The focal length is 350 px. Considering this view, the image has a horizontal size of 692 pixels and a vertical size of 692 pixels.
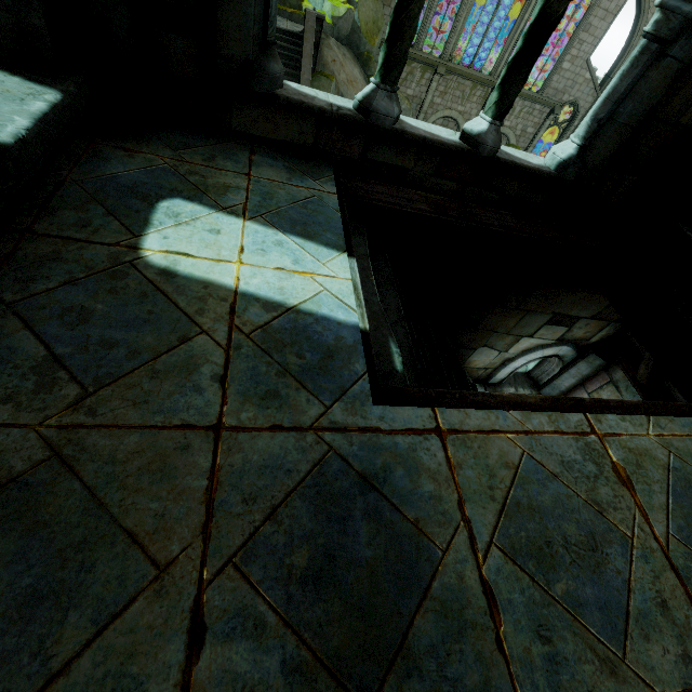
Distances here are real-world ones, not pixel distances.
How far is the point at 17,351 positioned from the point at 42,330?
114mm

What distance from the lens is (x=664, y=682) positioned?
119cm

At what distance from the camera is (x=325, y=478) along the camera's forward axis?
1.29 metres

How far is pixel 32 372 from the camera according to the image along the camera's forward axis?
1.23 m

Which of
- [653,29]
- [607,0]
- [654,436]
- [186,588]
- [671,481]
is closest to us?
[186,588]

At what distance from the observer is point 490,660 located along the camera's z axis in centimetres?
109

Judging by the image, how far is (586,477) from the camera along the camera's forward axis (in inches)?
64.2

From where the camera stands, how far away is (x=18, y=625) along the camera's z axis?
0.86 metres

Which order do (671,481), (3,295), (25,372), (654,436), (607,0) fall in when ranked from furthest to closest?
(607,0) → (654,436) → (671,481) → (3,295) → (25,372)

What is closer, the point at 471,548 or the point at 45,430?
the point at 45,430

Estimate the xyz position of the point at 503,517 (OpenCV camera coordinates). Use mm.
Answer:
(633, 690, 1393)

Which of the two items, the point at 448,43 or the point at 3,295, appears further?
the point at 448,43

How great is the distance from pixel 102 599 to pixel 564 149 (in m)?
4.25

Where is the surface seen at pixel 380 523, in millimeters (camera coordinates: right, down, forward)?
(123, 640, 1245)

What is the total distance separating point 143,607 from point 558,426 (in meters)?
1.87

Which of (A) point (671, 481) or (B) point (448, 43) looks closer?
(A) point (671, 481)

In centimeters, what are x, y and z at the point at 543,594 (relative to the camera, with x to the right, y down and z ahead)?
(72, 90, 125)

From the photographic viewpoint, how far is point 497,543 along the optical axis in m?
1.32

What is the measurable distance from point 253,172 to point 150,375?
1750mm

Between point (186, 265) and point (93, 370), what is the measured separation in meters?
0.68

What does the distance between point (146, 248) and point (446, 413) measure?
5.53 ft

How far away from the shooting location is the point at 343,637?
1021 mm

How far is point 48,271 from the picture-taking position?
58.9 inches
